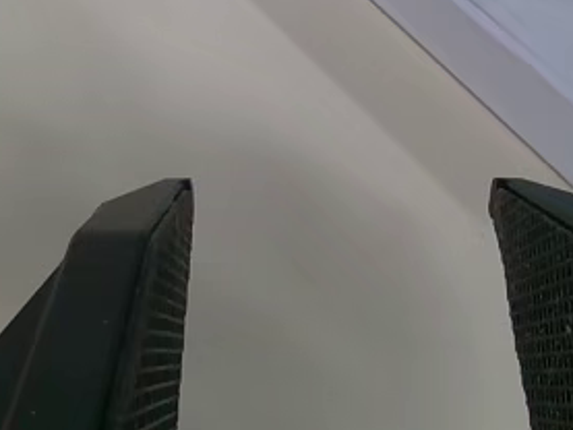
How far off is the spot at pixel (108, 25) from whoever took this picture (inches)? The camera is 7.5 in from the spot at pixel (108, 25).
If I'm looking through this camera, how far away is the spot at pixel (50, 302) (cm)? It's 7.0 cm away.
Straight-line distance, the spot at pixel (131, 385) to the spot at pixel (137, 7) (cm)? Straight line: 14.5 cm.
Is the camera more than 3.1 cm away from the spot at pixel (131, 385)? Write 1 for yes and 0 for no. 1
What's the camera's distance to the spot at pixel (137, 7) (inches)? Around 7.6 in.
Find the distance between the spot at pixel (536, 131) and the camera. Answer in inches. Its depth is about 7.1 in.
